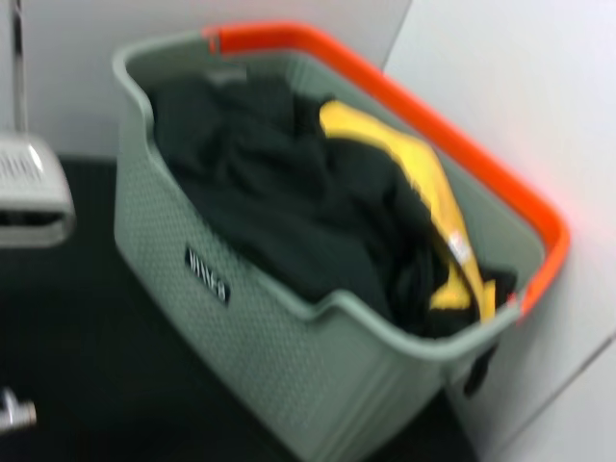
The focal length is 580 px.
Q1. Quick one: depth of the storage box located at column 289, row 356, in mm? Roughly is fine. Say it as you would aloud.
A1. Four hundred twenty-seven millimetres.

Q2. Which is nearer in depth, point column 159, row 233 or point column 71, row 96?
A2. Point column 159, row 233.

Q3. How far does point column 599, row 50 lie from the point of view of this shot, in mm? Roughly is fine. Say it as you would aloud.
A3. Four hundred sixty-four millimetres.

